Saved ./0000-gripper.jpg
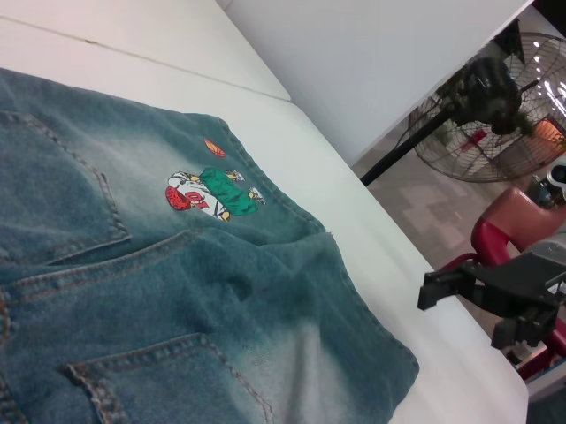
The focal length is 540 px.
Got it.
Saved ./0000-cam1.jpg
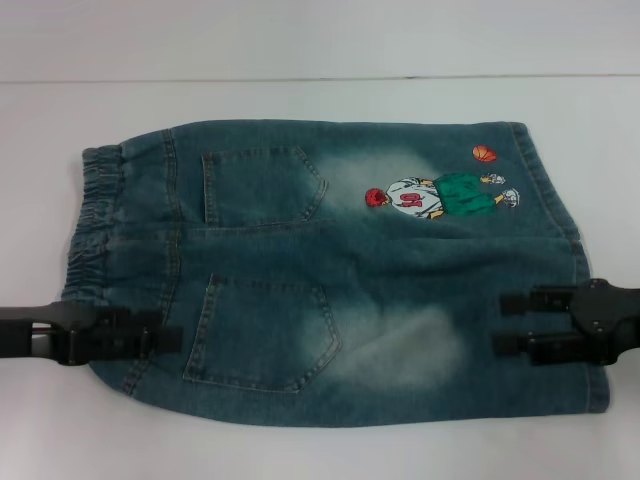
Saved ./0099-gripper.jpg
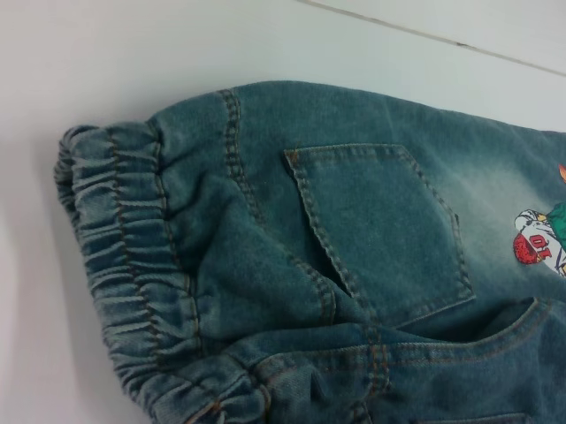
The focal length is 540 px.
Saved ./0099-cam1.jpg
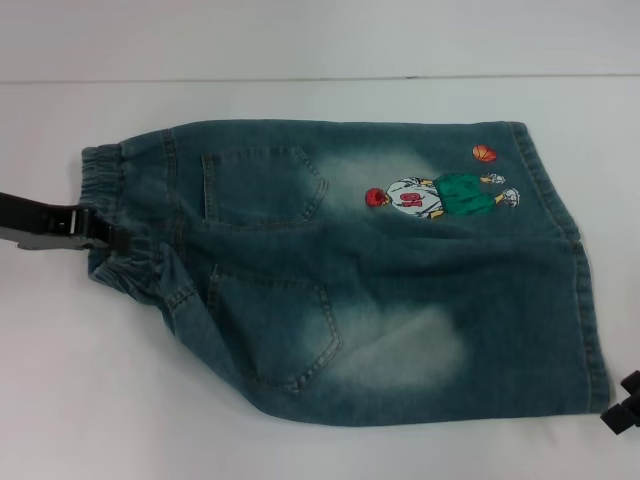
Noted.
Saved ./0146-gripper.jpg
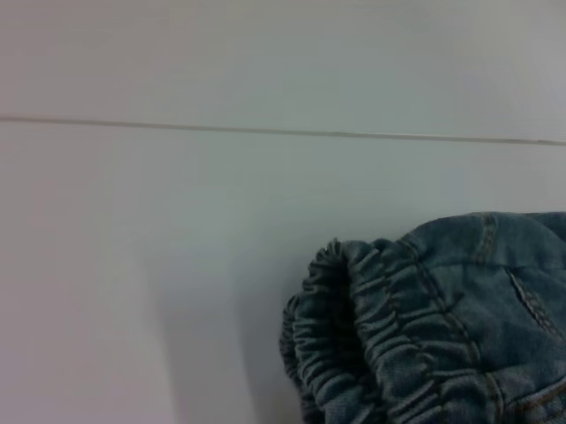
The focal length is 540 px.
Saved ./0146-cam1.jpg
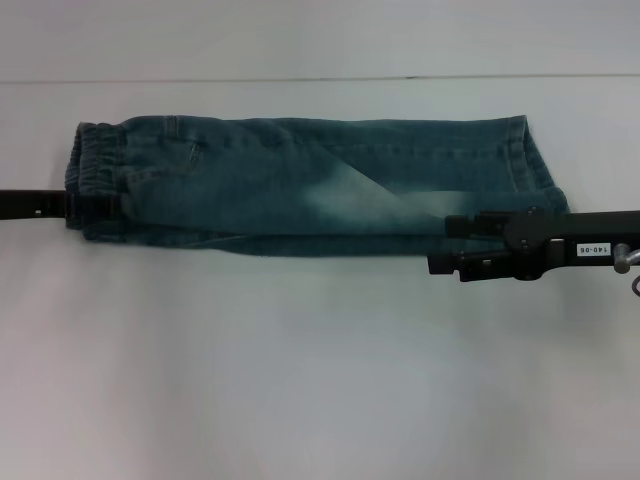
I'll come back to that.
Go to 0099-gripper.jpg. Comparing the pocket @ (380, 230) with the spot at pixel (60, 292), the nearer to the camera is the spot at pixel (60, 292).
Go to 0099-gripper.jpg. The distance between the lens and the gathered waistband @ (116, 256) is 0.228 m.
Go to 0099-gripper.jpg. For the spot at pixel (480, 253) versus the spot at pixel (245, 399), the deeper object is the spot at pixel (480, 253).
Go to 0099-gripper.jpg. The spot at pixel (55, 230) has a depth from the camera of 0.227 m.
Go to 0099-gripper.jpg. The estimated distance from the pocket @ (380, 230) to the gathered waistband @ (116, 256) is 0.163 m.
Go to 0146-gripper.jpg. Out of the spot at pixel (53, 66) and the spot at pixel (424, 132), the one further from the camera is the spot at pixel (424, 132).
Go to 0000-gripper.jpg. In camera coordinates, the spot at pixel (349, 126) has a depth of 0.957 m.
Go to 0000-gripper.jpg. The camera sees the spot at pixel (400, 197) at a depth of 3.223 m.
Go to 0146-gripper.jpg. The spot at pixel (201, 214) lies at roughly 0.275 m from the camera.
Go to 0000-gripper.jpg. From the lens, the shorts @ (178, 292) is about 0.329 m away.
